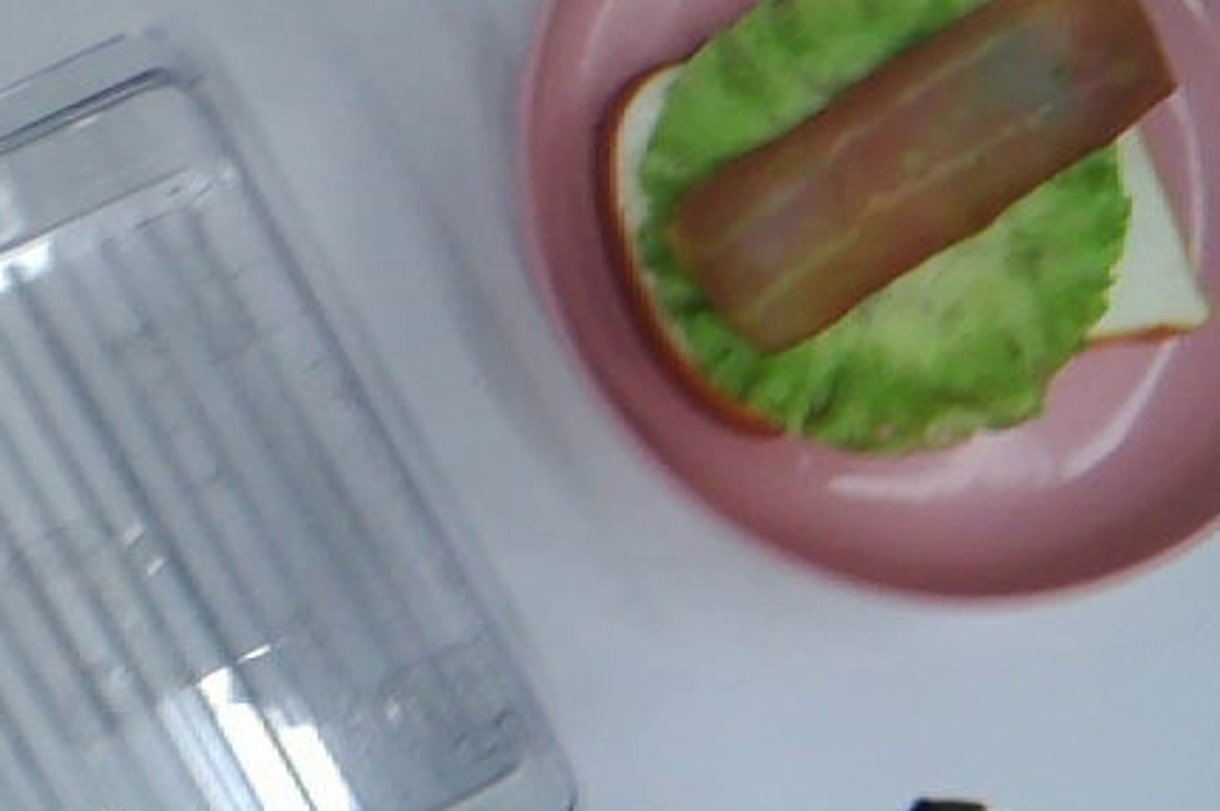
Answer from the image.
the bacon strip physical width	4.3 cm
real length of the bacon strip	12.3 cm
